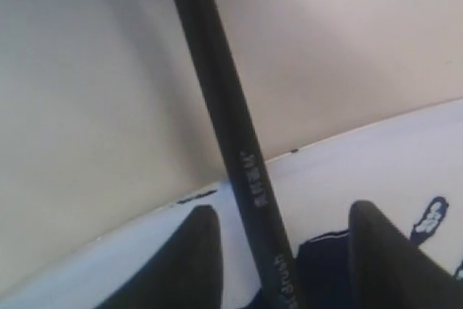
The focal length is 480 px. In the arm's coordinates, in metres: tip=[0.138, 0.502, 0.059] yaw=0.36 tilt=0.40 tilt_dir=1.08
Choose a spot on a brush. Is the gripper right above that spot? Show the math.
Brush: pixel (218, 84)
Where the gripper would land: (261, 225)
Gap right in the picture ~ -0.014 m
Gap up in the picture ~ 0.040 m
Picture right, in the arm's axes = (cos(yaw), sin(yaw)) = (cos(0.36), sin(0.36)) = (0.936, 0.352)
Picture up, in the arm's axes = (-sin(yaw), cos(yaw)) = (-0.352, 0.936)
Move = gap right * picture right + gap up * picture up = -0.014 * (0.936, 0.352) + 0.040 * (-0.352, 0.936) = (-0.027, 0.033) m
New position = tip + move = (0.138, 0.502) + (-0.027, 0.033) = (0.111, 0.535) m
Length of the move = sqrt((-0.027)**2 + 0.033**2) = 0.043 m
Lined up (within 0.02 m)? 0.043 >= 0.02, so no
